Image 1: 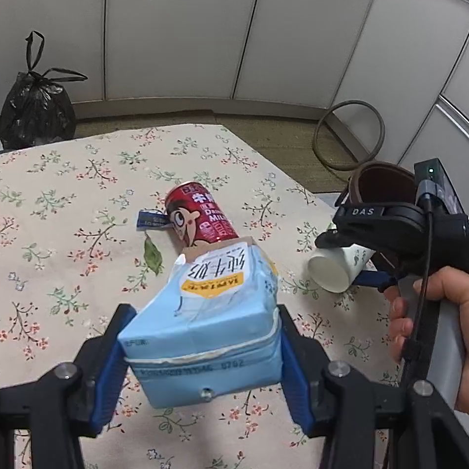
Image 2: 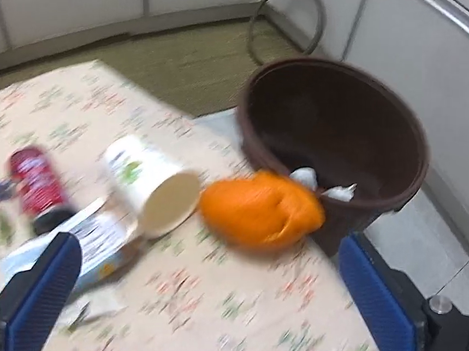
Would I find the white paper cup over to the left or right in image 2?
Left.
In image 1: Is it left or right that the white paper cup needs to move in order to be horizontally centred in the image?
Left.
